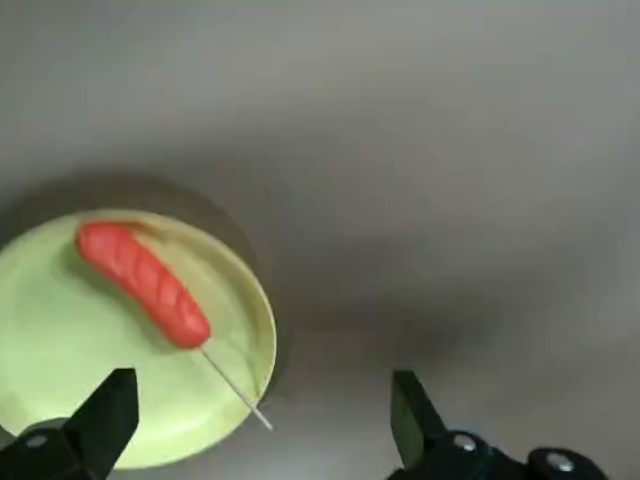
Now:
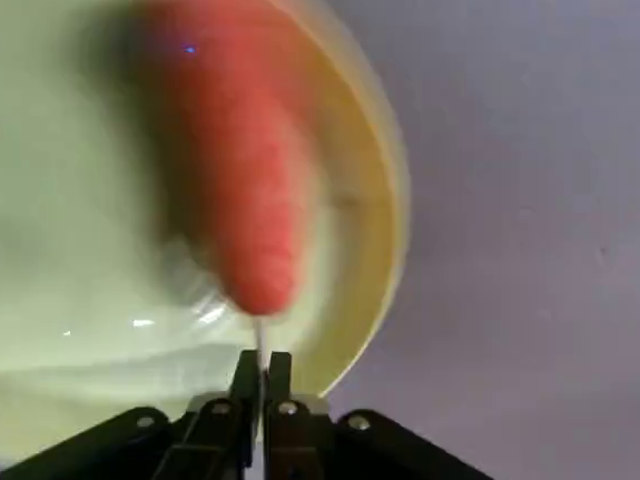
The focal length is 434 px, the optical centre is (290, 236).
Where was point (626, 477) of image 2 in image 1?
[538, 388]
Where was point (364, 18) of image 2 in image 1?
[213, 195]
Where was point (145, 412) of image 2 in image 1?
on the gripper
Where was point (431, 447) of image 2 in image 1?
on the gripper
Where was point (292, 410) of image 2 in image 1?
on the gripper
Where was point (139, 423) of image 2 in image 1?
on the gripper
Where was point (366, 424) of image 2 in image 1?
on the gripper
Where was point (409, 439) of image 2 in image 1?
on the gripper
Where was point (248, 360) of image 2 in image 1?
on the gripper
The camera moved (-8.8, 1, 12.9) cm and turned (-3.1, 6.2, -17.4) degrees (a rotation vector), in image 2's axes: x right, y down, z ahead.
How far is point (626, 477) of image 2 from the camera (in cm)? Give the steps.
Match in image 1: (538, 388)
Lens distortion: small
Without the rotation = (538, 388) rotated by (3.1, -6.2, 17.4) degrees = (427, 411)
Disparity in x = 427 - 626 = -199 px
Pixels from centre = 427 - 290 = 137 px
Depth = (focal length * move right - pixels from centre * move ahead) / disparity = (434 * (-8.8) - 137 * 12.9) / (-199) = (-3819.2 - 1767.3) / (-199) = -5586.5 / (-199) = 28.1 cm
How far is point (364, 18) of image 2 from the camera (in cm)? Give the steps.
Match in image 1: (213, 195)
Lens distortion: small
Without the rotation = (213, 195) rotated by (3.1, -6.2, 17.4) degrees = (183, 141)
Disparity in x = 183 - 364 = -181 px
Pixels from centre = 183 - 290 = -107 px
Depth = (focal length * move right - pixels from centre * move ahead) / disparity = (434 * (-8.8) - (-107) * 12.9) / (-181) = (-3819.2 - (-1380.3)) / (-181) = -2438.9 / (-181) = 13.5 cm
